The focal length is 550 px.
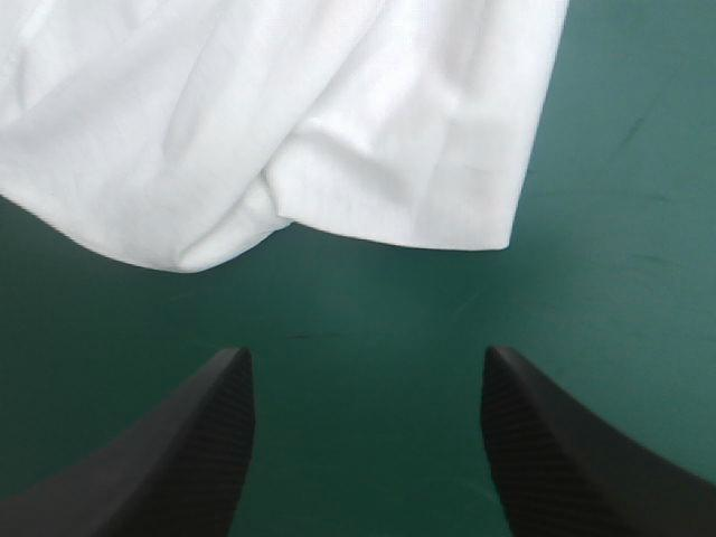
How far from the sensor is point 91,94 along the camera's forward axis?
0.22 meters

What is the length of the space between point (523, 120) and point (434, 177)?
0.116 ft

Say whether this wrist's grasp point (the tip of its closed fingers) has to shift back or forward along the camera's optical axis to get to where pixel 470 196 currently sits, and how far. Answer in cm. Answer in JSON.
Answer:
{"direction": "forward", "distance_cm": 7.5}

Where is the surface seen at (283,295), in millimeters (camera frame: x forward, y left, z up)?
(221, 29, -21)

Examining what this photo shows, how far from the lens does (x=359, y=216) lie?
0.21m

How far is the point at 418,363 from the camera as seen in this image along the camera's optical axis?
0.703ft

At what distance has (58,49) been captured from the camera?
0.22m

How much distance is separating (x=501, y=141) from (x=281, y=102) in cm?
7.9

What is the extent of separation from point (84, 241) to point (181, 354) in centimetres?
6.1

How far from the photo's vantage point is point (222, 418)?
0.10 meters

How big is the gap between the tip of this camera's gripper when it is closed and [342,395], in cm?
10.4

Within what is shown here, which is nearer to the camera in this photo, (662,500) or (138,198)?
(662,500)

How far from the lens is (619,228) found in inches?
7.71

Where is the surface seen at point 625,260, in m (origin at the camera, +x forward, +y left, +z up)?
(0.197, -0.095, -0.006)

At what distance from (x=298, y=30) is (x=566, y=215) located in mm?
117

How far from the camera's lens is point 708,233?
191mm

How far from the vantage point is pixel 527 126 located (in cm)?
18.4

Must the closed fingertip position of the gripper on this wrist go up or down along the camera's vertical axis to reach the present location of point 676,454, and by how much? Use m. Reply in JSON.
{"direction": "down", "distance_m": 0.045}

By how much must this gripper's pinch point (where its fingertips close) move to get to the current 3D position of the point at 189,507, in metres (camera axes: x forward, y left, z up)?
(-0.038, 0.027, -0.008)

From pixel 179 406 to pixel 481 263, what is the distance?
0.14 m

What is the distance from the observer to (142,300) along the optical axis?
9.16 inches

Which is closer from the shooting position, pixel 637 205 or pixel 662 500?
pixel 662 500

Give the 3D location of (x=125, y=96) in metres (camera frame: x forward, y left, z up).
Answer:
(0.216, 0.089, 0.056)

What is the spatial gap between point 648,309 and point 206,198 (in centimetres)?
16.6
